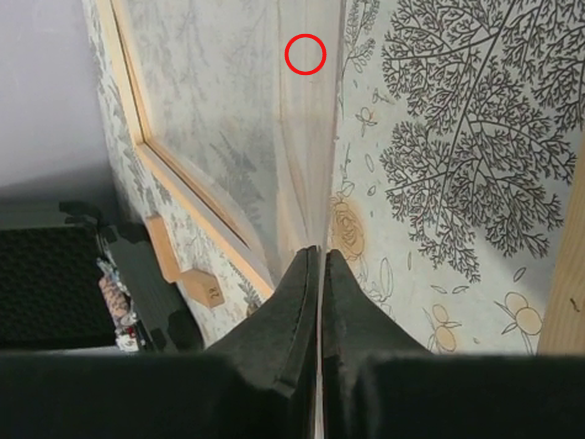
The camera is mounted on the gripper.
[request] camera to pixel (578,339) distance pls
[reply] Around 0.139 meters
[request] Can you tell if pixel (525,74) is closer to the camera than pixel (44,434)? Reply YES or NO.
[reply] NO
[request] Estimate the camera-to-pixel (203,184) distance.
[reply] Around 0.411 meters
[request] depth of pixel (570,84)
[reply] Around 0.123 meters
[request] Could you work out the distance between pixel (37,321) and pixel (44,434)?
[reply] Around 0.903 meters
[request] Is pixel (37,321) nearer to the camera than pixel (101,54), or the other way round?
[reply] Pixel (101,54)
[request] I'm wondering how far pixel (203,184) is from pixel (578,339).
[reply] Around 0.313 meters
